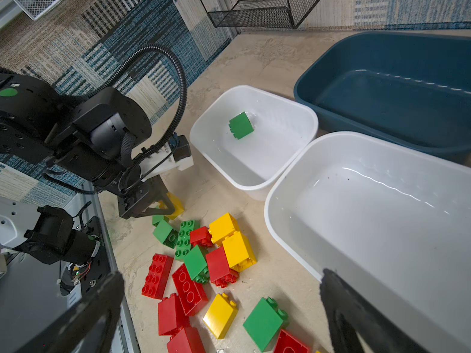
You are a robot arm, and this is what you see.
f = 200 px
Input: If you index the photo as a matrix with rows counted from the top, does the small green brick seen at (x=164, y=233) sit in a later row than the green lego seen at (x=263, y=324)?
a: no
b: yes
Output: a: no
Input: To drag a cursor across this photo from the small green brick seen at (x=164, y=233) to the green lego seen at (x=263, y=324), which way would you move the mouse, right or left?
a: right
b: left
Output: a: right
Input: To fix the centring error on the blue tub seen at (x=419, y=90), should the camera be rotated right or left?
a: left
b: right
Output: b: right
Input: Is less or more of the small green brick seen at (x=164, y=233) found on the photo's left half than on its right half?
a: more
b: less
Output: a: more
